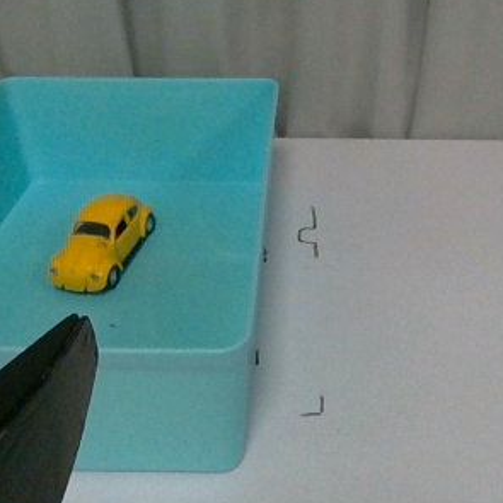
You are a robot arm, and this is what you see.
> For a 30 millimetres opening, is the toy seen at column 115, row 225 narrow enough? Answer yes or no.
No.
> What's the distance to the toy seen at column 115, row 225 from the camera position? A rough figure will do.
Approximately 486 millimetres.
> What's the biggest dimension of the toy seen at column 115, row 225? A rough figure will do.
Approximately 83 millimetres.
